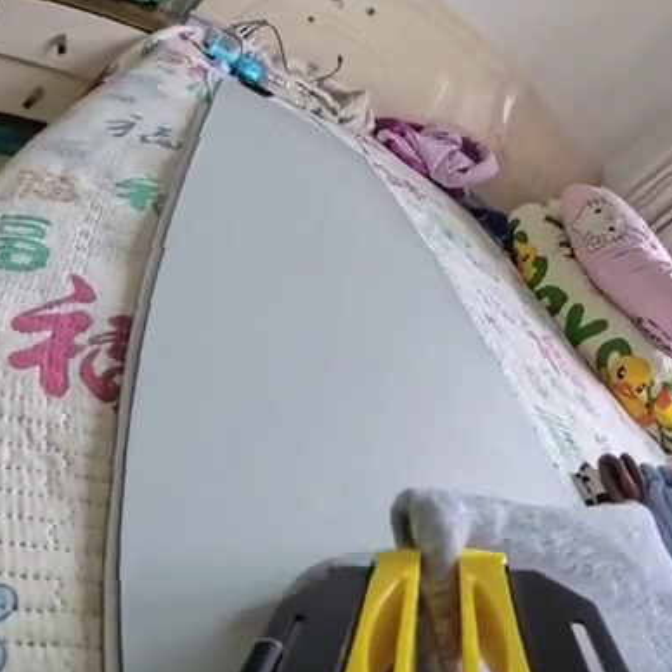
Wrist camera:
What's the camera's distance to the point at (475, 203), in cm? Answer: 212.0 centimeters
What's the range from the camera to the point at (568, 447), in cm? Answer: 64.2 centimeters
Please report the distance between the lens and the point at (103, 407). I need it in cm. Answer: 25.4 centimeters
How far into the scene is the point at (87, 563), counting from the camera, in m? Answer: 0.177 meters
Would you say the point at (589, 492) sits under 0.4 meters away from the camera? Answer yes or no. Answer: no
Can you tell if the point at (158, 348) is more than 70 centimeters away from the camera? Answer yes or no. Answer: no
